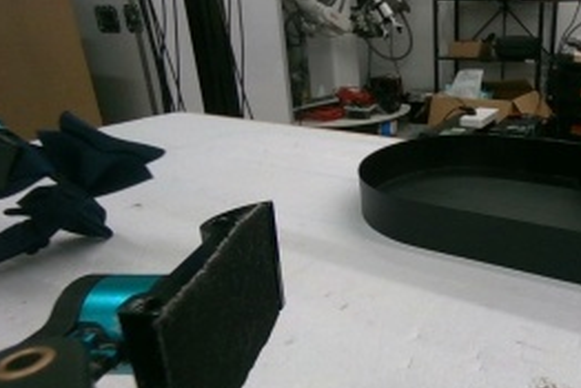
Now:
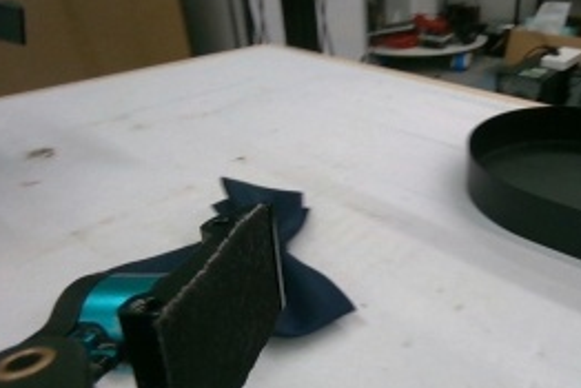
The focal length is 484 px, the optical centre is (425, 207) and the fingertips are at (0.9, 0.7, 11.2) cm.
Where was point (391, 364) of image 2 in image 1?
[272, 360]
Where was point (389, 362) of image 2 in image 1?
[270, 358]
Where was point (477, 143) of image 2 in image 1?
[370, 169]
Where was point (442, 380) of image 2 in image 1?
[322, 367]
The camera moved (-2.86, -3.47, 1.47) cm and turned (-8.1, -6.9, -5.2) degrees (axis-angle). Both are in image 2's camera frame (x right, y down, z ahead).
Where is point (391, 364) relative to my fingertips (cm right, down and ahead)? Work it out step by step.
In image 1: (272, 360)
Lens distortion: small
With the camera's turn undone = (272, 360) rotated by (8.1, 6.9, 5.2) degrees = (328, 273)
Shift in y = 273 - 364 = -91 px
Pixels from centre = 273 - 207 = 66 px
Depth = (focal length × move down - pixels from centre × move ahead) / shift = (484 × (-3.47) - 66 × 1.47) / (-91) = (-1679.48 - 97.02) / (-91) = -1776.5 / (-91) = 19.5 cm
Right of the camera = (x - centre x) × depth / focal length = (391 - 425) × 19.5 / 484 = -1.4 cm
Down from the camera = (y - centre y) × depth / focal length = (364 - 207) × 19.5 / 484 = 6.3 cm
Offset = (right, down, depth) - fingertips = (-1.4, 6.3, 19.5) - (0.9, 0.7, 11.2) = (-2.3, 5.6, 8.3) cm
Would the fingertips close on that exact spot? no
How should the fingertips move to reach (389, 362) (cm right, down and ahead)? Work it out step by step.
In image 1: (270, 358)
Lens distortion: small
With the camera's turn undone = (270, 358) rotated by (8.1, 6.9, 5.2) degrees = (327, 271)
Shift in y = 271 - 362 = -91 px
Pixels from centre = 271 - 207 = 64 px
Depth = (focal length × move down - pixels from centre × move ahead) / shift = (484 × (-3.47) - 64 × 1.47) / (-91) = (-1679.48 - 94.08) / (-91) = -1773.56 / (-91) = 19.5 cm
Right of the camera = (x - centre x) × depth / focal length = (389 - 425) × 19.5 / 484 = -1.5 cm
Down from the camera = (y - centre y) × depth / focal length = (362 - 207) × 19.5 / 484 = 6.2 cm
Offset = (right, down, depth) - fingertips = (-1.5, 6.2, 19.5) - (0.9, 0.7, 11.2) = (-2.4, 5.5, 8.3) cm
Would the fingertips close on that exact spot? no
